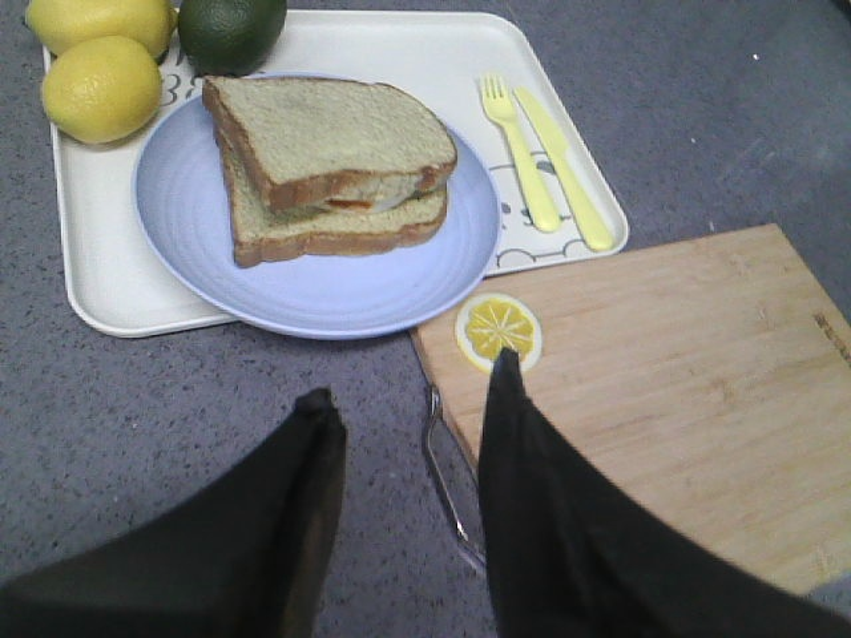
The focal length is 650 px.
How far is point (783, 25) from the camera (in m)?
0.751
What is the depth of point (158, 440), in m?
0.340
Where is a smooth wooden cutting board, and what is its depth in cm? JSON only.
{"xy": [693, 371], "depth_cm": 43.1}
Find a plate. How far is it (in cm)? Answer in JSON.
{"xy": [314, 298], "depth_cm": 38.8}
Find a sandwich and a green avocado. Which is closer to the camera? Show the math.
Sandwich: pixel (338, 166), depth ≈ 36.6 cm
Green avocado: pixel (229, 36), depth ≈ 44.4 cm
Comparison: 36.6 < 44.4
Closer: sandwich
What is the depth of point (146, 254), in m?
0.393
